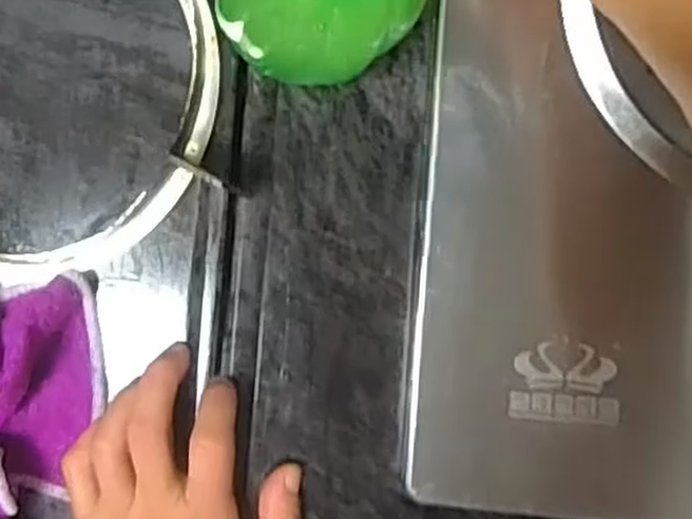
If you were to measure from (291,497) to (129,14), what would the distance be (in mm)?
245

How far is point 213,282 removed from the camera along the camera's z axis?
0.397 m

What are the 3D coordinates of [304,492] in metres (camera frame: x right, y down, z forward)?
(-0.023, 0.111, 0.404)

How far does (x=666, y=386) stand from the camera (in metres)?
0.514

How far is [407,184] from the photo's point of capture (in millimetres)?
403

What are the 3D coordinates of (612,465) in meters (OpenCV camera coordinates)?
(0.141, 0.113, 0.501)

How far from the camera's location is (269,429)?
40.4 cm

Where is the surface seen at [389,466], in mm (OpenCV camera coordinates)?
(17, 98, 407)

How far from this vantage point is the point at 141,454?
1.193 ft

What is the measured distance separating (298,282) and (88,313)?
0.104m

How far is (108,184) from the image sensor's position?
1.293ft

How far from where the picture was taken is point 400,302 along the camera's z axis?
40.4 centimetres

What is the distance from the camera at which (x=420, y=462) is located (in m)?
0.394

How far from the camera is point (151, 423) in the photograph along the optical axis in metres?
0.365

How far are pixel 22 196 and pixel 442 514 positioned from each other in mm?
255

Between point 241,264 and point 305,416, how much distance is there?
0.260 feet

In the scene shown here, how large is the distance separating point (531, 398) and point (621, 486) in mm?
143
